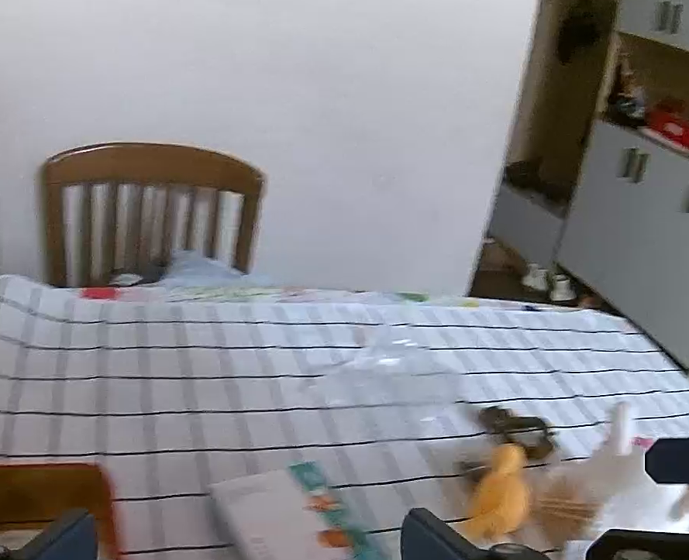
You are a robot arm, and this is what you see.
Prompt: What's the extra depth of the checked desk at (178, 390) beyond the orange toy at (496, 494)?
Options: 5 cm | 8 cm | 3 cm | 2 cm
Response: 8 cm

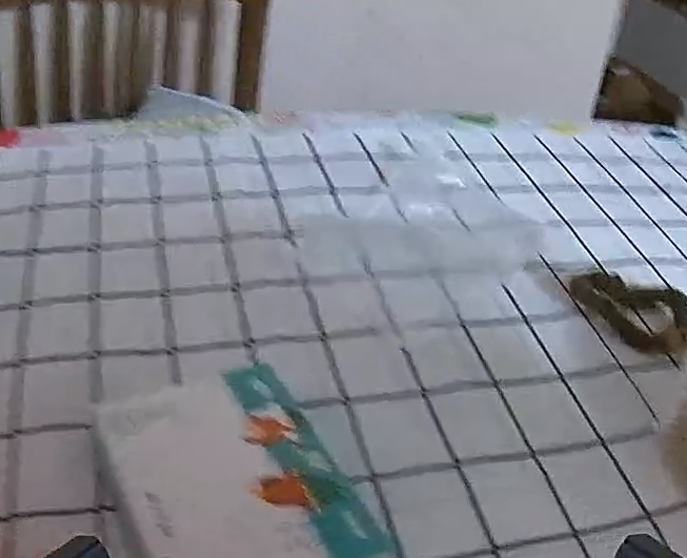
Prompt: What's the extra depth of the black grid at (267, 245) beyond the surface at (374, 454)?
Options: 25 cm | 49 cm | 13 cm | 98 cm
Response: 13 cm

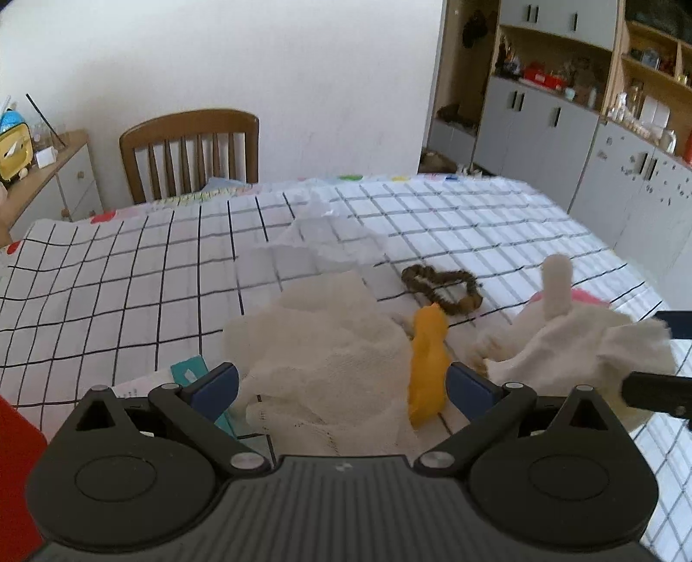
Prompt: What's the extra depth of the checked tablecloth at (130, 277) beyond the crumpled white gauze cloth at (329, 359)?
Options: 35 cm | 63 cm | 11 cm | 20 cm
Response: 11 cm

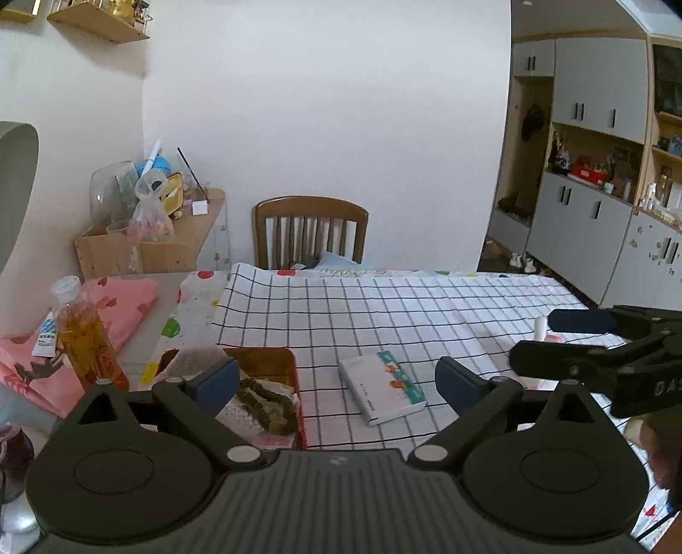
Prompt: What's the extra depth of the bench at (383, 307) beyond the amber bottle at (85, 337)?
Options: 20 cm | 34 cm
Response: 34 cm

